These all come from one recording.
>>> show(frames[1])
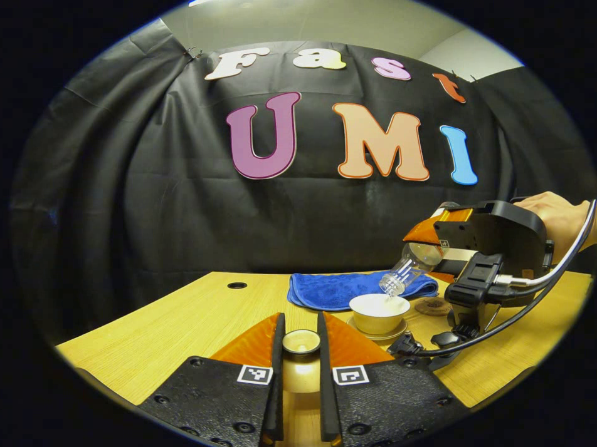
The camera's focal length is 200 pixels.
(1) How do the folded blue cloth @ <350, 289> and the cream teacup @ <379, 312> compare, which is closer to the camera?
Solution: the cream teacup
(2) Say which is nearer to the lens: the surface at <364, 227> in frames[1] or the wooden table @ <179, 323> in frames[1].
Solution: the wooden table @ <179, 323> in frames[1]
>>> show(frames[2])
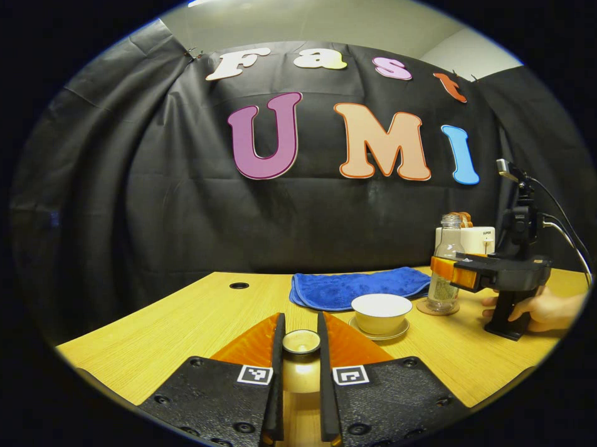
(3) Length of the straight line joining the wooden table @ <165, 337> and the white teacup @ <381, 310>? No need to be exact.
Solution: 31 cm
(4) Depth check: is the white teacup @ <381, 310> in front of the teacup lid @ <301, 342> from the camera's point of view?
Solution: no
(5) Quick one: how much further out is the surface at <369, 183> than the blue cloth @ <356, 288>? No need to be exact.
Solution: 21 cm
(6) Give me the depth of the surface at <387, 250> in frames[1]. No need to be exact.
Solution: 61 cm
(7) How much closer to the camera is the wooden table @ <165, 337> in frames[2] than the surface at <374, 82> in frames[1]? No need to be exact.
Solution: 39 cm
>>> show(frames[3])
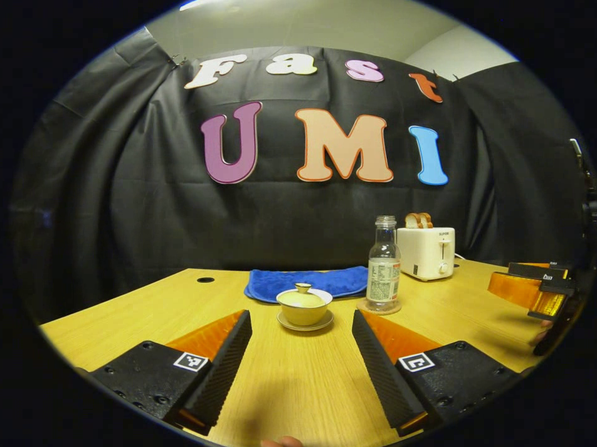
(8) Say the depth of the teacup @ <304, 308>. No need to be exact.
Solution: 25 cm
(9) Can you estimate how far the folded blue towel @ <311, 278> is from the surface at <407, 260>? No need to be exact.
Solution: 31 cm
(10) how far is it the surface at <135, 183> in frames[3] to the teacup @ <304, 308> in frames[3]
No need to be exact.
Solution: 75 cm
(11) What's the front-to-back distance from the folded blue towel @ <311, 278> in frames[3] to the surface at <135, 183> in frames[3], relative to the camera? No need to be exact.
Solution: 8 cm
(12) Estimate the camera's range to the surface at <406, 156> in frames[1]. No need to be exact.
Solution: 58 cm
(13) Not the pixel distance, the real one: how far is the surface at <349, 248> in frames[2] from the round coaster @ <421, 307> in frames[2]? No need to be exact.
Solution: 34 cm
